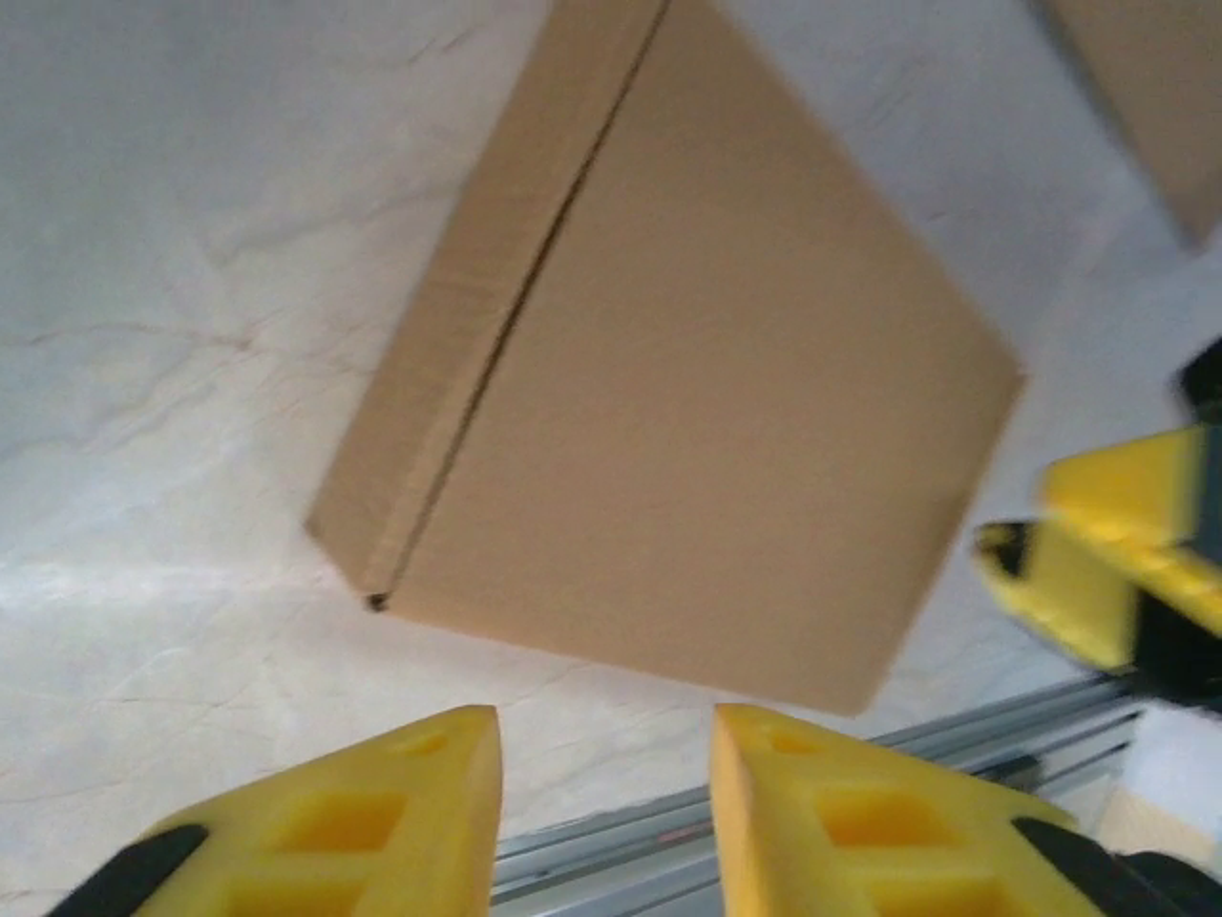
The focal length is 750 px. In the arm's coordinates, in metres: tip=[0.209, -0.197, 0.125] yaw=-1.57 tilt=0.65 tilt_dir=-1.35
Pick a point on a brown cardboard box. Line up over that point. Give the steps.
Brown cardboard box: pixel (684, 409)
Spot straight below the gripper: (389, 553)
Gap right in the picture ≈ 0.073 m
Gap up in the picture ≈ 0.018 m
Picture right, in the arm's axes = (cos(yaw), sin(yaw)) = (cos(-1.57), sin(-1.57)) = (0.001, -1.000)
Picture up, in the arm's axes = (-sin(yaw), cos(yaw)) = (1.000, 0.001)
Move = gap right × picture right + gap up × picture up = 0.073 × (0.001, -1.000) + 0.018 × (1.000, 0.001) = (0.018, -0.073) m
Target = tip + move = (0.209, -0.197) + (0.018, -0.073) = (0.227, -0.270) m
Length of the move = √(0.018² + (-0.073)²) = 0.075 m
Lined up before moving (within 0.02 m)? 0.075 ≥ 0.02, so no
